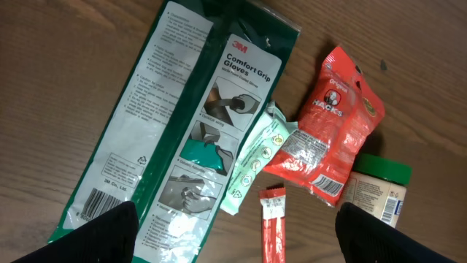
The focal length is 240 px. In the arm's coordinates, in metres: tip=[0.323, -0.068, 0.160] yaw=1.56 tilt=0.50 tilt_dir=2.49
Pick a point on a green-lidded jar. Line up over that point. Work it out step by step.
Green-lidded jar: pixel (376, 191)
Going straight down, the gripper lands at: (188, 157)
Offset right in the picture ~ 0.203 m
Offset up in the picture ~ -0.042 m
Picture right, in the arm's axes = (cos(yaw), sin(yaw)) = (cos(1.56), sin(1.56)) = (0.011, 1.000)
Picture up, in the arm's axes = (-sin(yaw), cos(yaw)) = (-1.000, 0.011)
Move = offset right * picture right + offset up * picture up = 0.203 * (0.011, 1.000) + (-0.042) * (-1.000, 0.011) = (0.044, 0.203) m
Target = tip + move = (0.323, -0.068) + (0.044, 0.203) = (0.367, 0.135) m
Distance to move = sqrt(0.044**2 + 0.203**2) = 0.208 m
Lined up already (within 0.02 m)? 0.208 >= 0.02, so no
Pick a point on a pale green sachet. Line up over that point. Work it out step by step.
Pale green sachet: pixel (255, 156)
Going straight down, the gripper lands at: (188, 157)
Offset right in the picture ~ 0.071 m
Offset up in the picture ~ -0.003 m
Picture right, in the arm's axes = (cos(yaw), sin(yaw)) = (cos(1.56), sin(1.56)) = (0.011, 1.000)
Picture up, in the arm's axes = (-sin(yaw), cos(yaw)) = (-1.000, 0.011)
Move = offset right * picture right + offset up * picture up = 0.071 * (0.011, 1.000) + (-0.003) * (-1.000, 0.011) = (0.004, 0.071) m
Target = tip + move = (0.323, -0.068) + (0.004, 0.071) = (0.327, 0.003) m
Distance to move = sqrt(0.004**2 + 0.071**2) = 0.071 m
Lined up already (within 0.02 m)? 0.071 >= 0.02, so no
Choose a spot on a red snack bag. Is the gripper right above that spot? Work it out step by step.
Red snack bag: pixel (332, 124)
Going straight down, the gripper lands at: (188, 157)
Offset right in the picture ~ 0.156 m
Offset up in the picture ~ 0.032 m
Picture right, in the arm's axes = (cos(yaw), sin(yaw)) = (cos(1.56), sin(1.56)) = (0.011, 1.000)
Picture up, in the arm's axes = (-sin(yaw), cos(yaw)) = (-1.000, 0.011)
Move = offset right * picture right + offset up * picture up = 0.156 * (0.011, 1.000) + 0.032 * (-1.000, 0.011) = (-0.030, 0.156) m
Target = tip + move = (0.323, -0.068) + (-0.030, 0.156) = (0.293, 0.088) m
Distance to move = sqrt((-0.030)**2 + 0.156**2) = 0.159 m
Lined up (within 0.02 m)? 0.159 >= 0.02, so no
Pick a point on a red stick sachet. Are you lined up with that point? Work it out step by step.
Red stick sachet: pixel (271, 226)
Going straight down, the gripper lands at: (188, 157)
Offset right in the picture ~ 0.103 m
Offset up in the picture ~ -0.095 m
Picture right, in the arm's axes = (cos(yaw), sin(yaw)) = (cos(1.56), sin(1.56)) = (0.011, 1.000)
Picture up, in the arm's axes = (-sin(yaw), cos(yaw)) = (-1.000, 0.011)
Move = offset right * picture right + offset up * picture up = 0.103 * (0.011, 1.000) + (-0.095) * (-1.000, 0.011) = (0.096, 0.102) m
Target = tip + move = (0.323, -0.068) + (0.096, 0.102) = (0.419, 0.034) m
Distance to move = sqrt(0.096**2 + 0.102**2) = 0.140 m
Lined up (within 0.02 m)? 0.140 >= 0.02, so no
